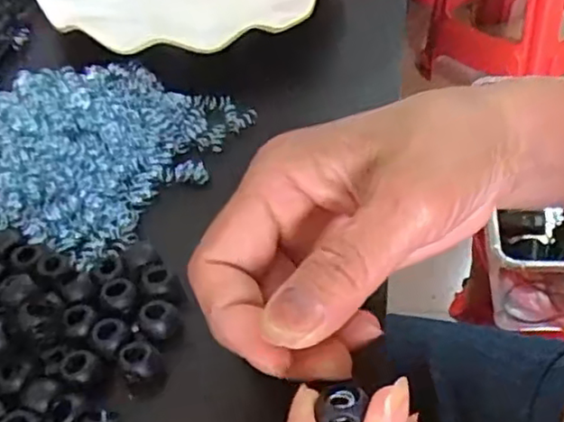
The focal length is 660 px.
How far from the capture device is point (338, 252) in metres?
0.191

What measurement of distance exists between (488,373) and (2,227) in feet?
1.098

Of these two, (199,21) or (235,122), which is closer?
(235,122)

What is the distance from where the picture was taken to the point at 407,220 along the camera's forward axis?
0.624 feet

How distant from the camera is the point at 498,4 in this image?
1.737m

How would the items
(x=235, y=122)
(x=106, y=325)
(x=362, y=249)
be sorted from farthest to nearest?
(x=235, y=122), (x=106, y=325), (x=362, y=249)

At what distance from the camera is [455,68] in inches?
57.80

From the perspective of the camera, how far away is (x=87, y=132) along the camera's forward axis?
1.071ft

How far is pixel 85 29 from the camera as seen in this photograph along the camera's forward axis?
409 millimetres

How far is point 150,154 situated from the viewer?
333mm

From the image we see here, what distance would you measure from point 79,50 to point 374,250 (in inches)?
11.29

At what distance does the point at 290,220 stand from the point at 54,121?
16.1cm

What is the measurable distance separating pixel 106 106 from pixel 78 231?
0.070 m

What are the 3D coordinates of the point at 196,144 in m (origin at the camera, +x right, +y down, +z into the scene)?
(-0.042, -0.033, 0.344)

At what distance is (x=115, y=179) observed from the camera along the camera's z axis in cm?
31.8

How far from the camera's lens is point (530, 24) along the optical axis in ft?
4.356

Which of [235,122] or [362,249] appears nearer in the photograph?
[362,249]

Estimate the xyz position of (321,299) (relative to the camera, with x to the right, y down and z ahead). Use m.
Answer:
(0.012, 0.026, 0.189)

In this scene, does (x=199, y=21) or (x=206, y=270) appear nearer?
(x=206, y=270)

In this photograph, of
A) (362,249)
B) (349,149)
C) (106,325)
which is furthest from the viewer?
(106,325)

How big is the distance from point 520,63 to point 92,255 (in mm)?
1291

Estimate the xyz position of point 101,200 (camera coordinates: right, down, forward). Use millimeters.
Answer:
(-79, -4, 310)

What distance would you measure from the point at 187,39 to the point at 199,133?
0.092 metres
